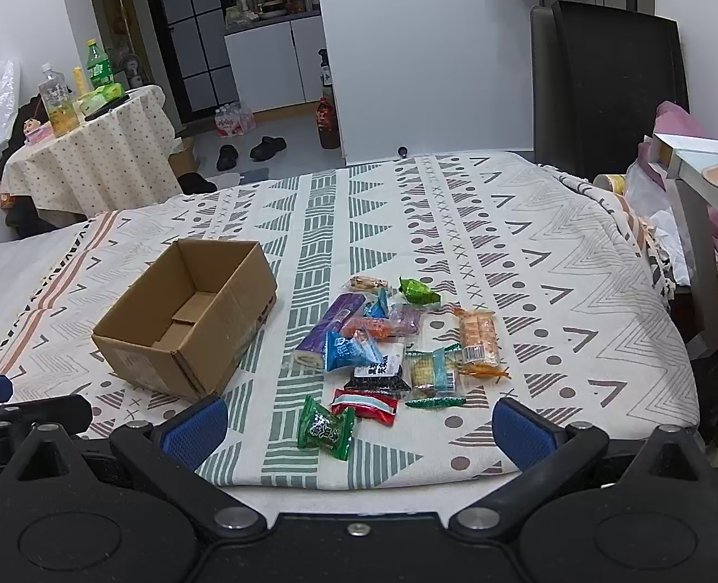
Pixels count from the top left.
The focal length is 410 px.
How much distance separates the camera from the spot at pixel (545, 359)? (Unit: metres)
0.414 m or so.
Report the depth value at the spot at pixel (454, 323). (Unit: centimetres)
It's about 49.0 cm away.
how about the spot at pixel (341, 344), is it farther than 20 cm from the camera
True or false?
true
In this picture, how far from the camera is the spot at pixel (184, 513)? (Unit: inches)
I'd estimate 2.2 in.
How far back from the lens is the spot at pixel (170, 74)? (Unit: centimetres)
Depth: 295.4 cm.
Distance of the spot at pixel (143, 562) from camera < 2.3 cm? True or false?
false
